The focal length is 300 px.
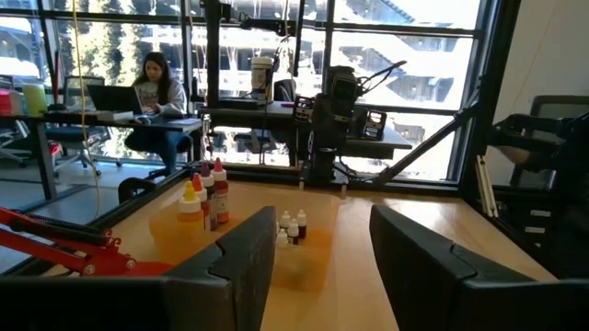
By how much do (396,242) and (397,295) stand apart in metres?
0.017

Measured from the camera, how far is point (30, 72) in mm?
3186

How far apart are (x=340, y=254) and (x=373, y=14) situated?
2816 mm

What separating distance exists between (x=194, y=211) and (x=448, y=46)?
10.316 ft

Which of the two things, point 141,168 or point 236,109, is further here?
point 141,168

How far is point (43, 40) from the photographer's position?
3125mm

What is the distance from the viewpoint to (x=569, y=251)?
2.432 feet

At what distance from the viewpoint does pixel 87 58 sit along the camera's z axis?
3.117m

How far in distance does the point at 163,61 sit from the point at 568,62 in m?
2.816

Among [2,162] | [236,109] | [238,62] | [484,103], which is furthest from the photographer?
[2,162]

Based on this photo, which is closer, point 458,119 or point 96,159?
point 458,119

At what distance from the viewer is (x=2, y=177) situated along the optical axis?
3.015 meters

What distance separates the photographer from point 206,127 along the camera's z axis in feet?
3.936

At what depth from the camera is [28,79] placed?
3.195m

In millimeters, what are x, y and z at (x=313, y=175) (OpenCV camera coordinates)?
(42, 17, 781)

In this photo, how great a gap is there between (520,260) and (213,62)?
1.073 metres

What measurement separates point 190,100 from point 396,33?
7.058ft

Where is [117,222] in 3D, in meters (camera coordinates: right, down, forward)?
(-0.312, 0.092, 0.513)

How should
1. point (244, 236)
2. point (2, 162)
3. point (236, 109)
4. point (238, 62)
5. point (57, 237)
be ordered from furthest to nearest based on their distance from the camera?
point (2, 162), point (238, 62), point (236, 109), point (57, 237), point (244, 236)

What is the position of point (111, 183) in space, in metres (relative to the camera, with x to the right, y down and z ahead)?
(-1.939, 0.153, 3.095)

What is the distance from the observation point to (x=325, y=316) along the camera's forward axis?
13.32 inches

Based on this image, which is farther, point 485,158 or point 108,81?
point 108,81

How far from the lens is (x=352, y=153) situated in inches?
41.42
